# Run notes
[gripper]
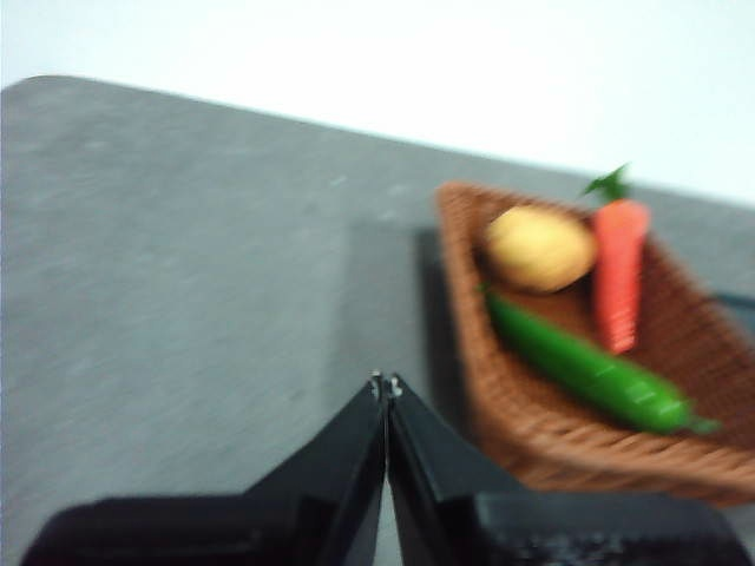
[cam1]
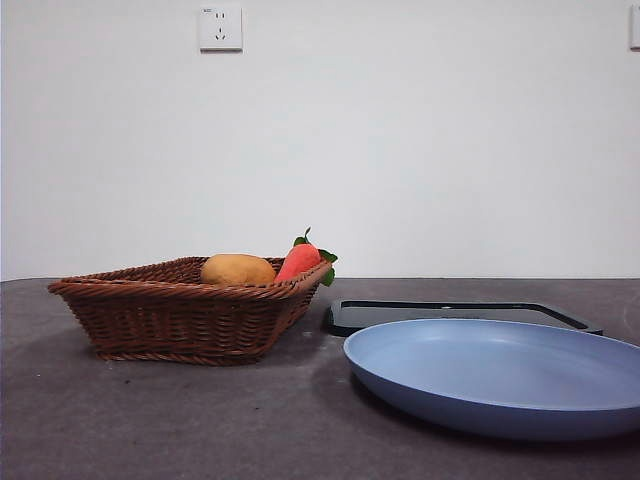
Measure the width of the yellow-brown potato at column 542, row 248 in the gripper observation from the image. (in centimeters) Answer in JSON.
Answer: {"value_cm": 8.9}
